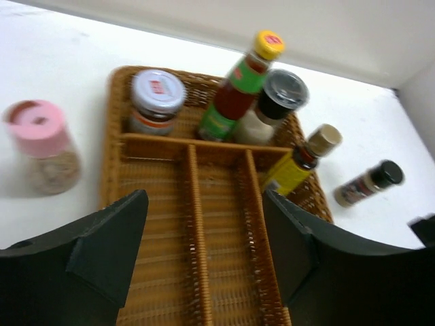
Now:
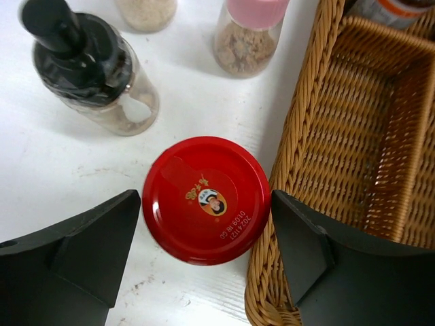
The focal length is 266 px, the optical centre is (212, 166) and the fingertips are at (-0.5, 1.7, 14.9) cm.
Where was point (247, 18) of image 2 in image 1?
[39, 152]
